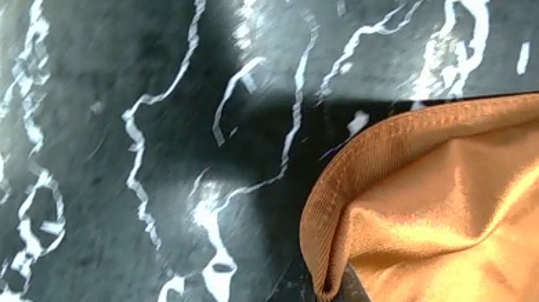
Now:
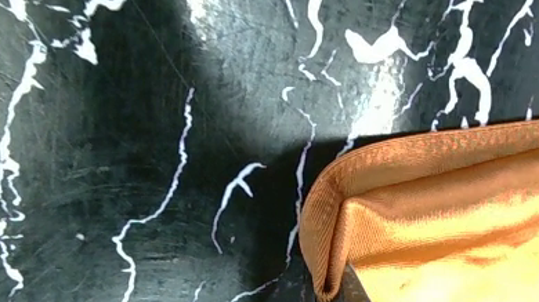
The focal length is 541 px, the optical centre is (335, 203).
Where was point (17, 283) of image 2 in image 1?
[35, 145]
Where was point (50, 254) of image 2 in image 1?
[66, 121]
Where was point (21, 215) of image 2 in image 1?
[43, 79]
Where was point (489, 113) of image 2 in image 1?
[485, 42]
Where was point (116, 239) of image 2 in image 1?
[126, 116]
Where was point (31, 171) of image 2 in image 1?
[55, 37]
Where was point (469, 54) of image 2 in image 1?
out of view
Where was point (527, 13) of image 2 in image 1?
out of view
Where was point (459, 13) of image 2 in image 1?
out of view
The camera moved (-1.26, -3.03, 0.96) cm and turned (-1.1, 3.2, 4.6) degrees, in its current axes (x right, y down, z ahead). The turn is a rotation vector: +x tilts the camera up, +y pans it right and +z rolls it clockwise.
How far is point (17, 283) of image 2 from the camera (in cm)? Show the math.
Same point in image 1: (35, 145)
Lens distortion: small
Without the rotation = (35, 145) rotated by (1.1, -3.2, -4.6) degrees = (-11, 159)
Shift in y = 159 - 283 = -124 px
Pixels from centre = 159 - 203 = -44 px
Depth = (focal length · move down - pixels from centre · move ahead) / shift = (541 · (-3.03) - (-44) · 0.96) / (-124) = (-1639.23 - (-42.24)) / (-124) = -1596.99 / (-124) = 12.9 cm
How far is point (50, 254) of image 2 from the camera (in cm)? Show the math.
Same point in image 1: (66, 121)
Lens distortion: small
Without the rotation = (66, 121) rotated by (1.1, -3.2, -4.6) degrees = (20, 132)
Shift in y = 132 - 254 = -122 px
Pixels from centre = 132 - 203 = -71 px
Depth = (focal length · move down - pixels from centre · move ahead) / shift = (541 · (-3.03) - (-71) · 0.96) / (-122) = (-1639.23 - (-68.16)) / (-122) = -1571.07 / (-122) = 12.9 cm
